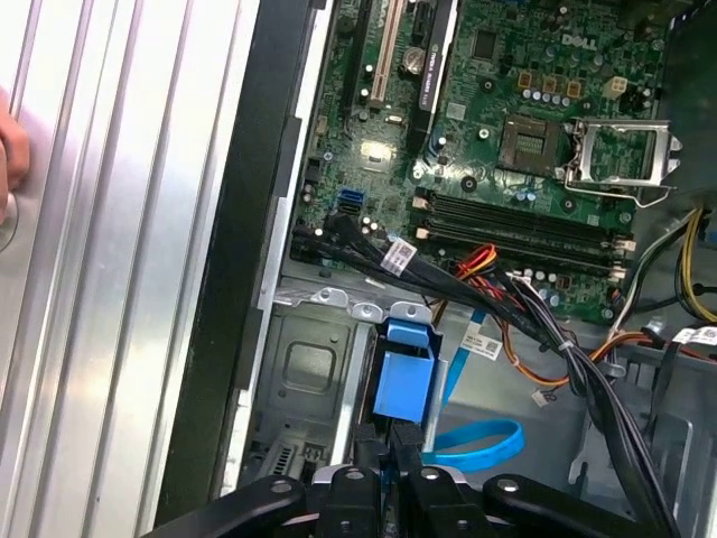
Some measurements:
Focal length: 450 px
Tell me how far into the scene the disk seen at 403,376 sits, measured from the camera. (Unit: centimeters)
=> Approximately 18.4 centimeters.
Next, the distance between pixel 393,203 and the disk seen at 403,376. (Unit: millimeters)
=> Best guess: 168 millimeters.
